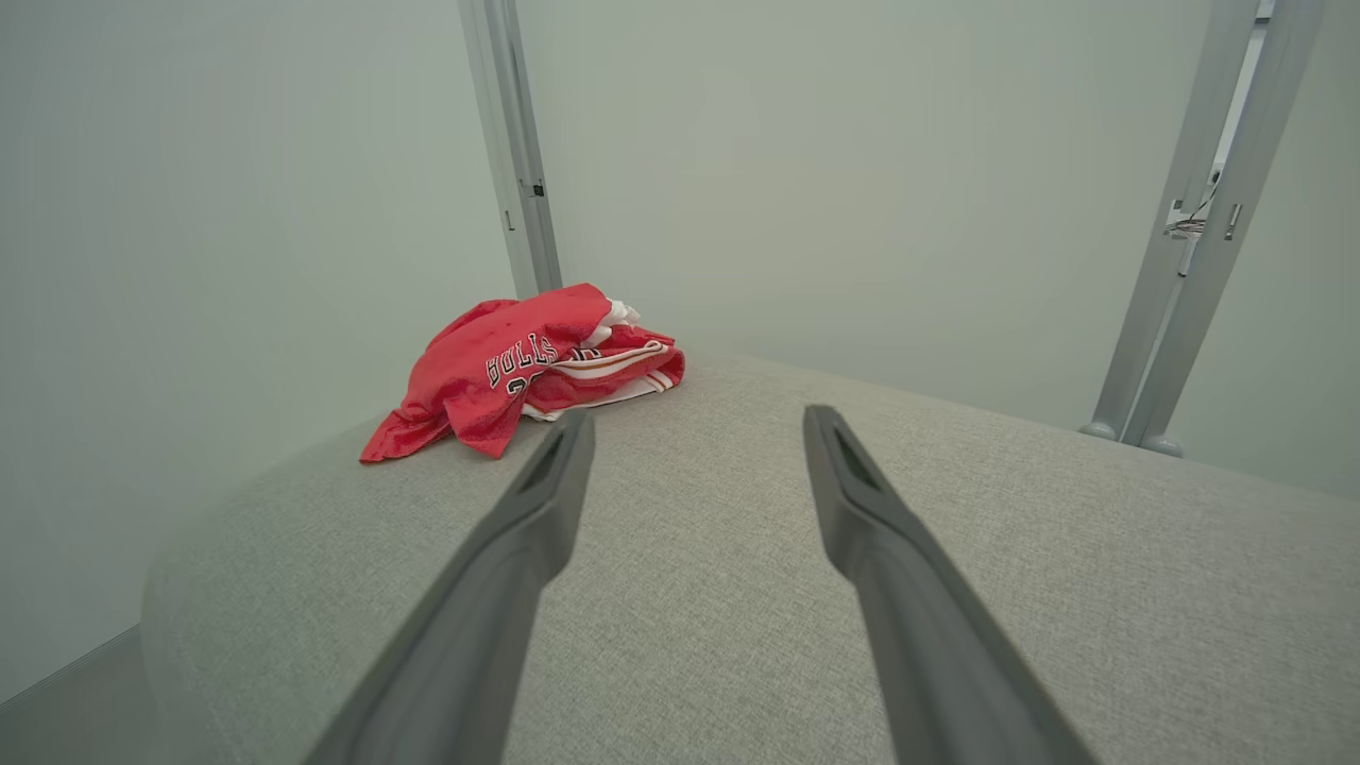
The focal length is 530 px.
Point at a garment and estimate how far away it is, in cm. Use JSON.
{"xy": [520, 367], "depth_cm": 40.2}
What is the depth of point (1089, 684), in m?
0.213
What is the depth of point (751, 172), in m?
0.780
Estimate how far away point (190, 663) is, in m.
0.290
